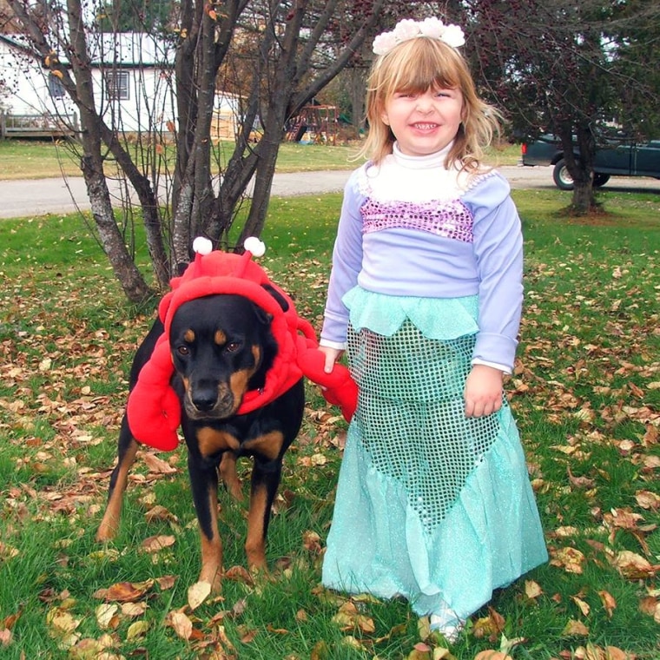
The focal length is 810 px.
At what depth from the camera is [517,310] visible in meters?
2.67

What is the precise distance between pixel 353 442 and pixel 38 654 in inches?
52.1

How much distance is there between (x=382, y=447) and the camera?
3.02m

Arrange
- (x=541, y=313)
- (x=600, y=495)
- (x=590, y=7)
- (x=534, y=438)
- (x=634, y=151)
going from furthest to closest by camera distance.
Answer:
(x=634, y=151)
(x=590, y=7)
(x=541, y=313)
(x=534, y=438)
(x=600, y=495)

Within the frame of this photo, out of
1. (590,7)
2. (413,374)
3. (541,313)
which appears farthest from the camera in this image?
(590,7)

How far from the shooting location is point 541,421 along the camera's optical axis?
4.89 meters

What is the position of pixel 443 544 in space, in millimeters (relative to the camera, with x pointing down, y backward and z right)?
(769, -2898, 406)

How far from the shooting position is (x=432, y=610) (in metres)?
2.93

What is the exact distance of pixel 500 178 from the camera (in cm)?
272

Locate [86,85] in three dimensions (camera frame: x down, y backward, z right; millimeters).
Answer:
(-2066, -6844, -2059)

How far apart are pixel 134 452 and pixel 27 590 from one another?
0.83 meters

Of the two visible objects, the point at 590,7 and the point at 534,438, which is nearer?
the point at 534,438

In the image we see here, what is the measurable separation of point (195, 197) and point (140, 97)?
1045mm

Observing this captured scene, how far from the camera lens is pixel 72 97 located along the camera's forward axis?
276 inches

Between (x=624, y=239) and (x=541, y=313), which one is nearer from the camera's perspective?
(x=541, y=313)

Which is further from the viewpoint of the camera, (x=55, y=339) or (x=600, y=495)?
(x=55, y=339)

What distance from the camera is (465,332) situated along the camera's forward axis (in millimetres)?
2717

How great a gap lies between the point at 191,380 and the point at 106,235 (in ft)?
17.2

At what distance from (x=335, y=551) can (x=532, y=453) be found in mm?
1699

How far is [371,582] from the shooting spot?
10.2 ft

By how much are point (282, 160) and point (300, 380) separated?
27315 mm

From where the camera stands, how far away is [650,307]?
7.94m

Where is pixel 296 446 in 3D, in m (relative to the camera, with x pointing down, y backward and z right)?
(0.68, -4.70, -0.19)
